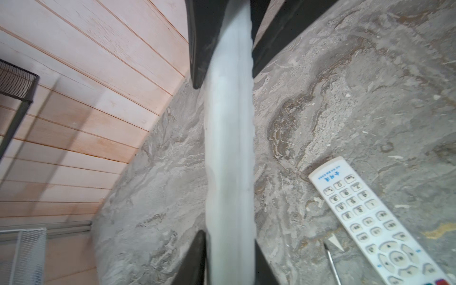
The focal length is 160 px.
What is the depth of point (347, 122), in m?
0.234
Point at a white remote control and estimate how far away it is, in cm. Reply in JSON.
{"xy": [404, 264], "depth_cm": 16.2}
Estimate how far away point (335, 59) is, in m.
0.263
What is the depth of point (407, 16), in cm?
22.7
